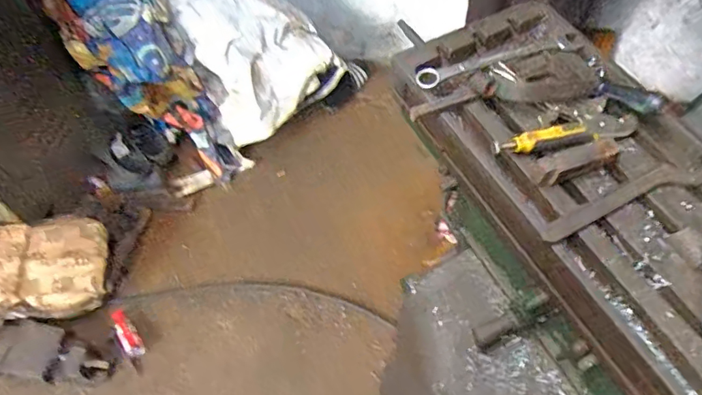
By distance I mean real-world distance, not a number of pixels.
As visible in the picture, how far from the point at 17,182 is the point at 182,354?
0.722 meters

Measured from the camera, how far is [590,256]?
1.812ft

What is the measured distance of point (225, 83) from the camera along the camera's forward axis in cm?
147.0

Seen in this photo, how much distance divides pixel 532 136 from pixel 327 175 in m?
1.138

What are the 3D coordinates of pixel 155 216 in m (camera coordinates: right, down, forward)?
(-0.640, 0.062, 1.631)

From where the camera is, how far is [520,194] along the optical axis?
2.060ft

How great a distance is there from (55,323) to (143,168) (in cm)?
52.6

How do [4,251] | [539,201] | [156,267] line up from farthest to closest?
[156,267] → [4,251] → [539,201]

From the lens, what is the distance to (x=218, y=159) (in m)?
1.682

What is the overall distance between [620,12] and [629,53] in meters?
0.192

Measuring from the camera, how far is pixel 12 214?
4.901 feet

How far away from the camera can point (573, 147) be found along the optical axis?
0.592m

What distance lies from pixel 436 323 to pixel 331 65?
1.020m

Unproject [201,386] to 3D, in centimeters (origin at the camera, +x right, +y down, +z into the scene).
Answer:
(-43.7, 54.8, 146.7)

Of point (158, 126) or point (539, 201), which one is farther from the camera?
point (158, 126)

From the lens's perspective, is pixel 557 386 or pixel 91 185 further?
pixel 91 185

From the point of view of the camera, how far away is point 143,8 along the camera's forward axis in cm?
129.8

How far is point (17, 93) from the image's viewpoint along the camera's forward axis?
1.390 metres

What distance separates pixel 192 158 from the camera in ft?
5.426

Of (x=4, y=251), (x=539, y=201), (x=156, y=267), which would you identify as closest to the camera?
(x=539, y=201)

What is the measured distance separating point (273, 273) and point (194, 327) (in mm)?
281

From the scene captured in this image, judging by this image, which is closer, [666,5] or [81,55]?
[81,55]

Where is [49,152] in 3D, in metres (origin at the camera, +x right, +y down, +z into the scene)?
(-0.931, -0.139, 1.526)
